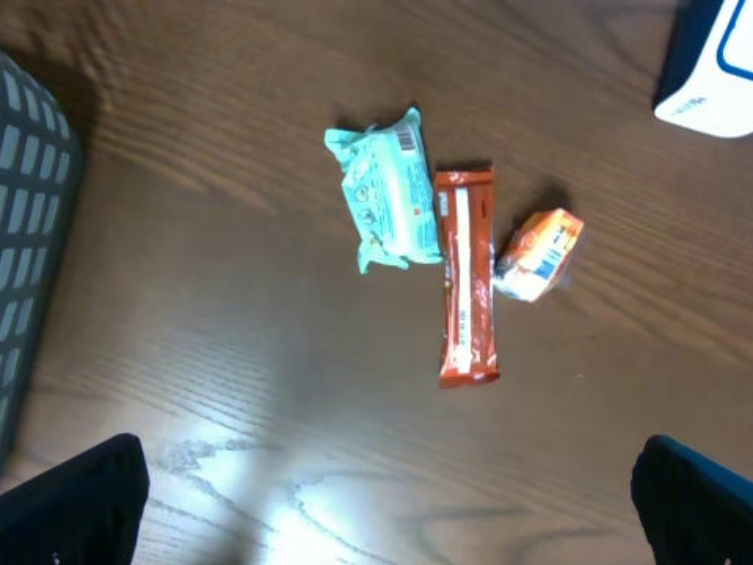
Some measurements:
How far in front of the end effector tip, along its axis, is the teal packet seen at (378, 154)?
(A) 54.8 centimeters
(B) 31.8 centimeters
(B) 31.8 centimeters
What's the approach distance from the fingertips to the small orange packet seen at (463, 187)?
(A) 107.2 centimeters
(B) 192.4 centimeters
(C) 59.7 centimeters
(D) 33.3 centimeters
(D) 33.3 centimeters
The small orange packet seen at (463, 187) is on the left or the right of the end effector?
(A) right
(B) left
(A) right
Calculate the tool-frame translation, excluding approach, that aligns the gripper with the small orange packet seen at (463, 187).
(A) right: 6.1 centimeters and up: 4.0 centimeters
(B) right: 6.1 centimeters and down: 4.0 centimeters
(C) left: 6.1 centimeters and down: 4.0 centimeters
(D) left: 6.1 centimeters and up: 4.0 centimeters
(B) right: 6.1 centimeters and down: 4.0 centimeters
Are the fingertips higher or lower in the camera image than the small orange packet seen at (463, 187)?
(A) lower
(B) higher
(A) lower
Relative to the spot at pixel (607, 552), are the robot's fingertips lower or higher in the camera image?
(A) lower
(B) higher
(B) higher
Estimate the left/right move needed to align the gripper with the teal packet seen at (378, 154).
left: 0.7 centimeters
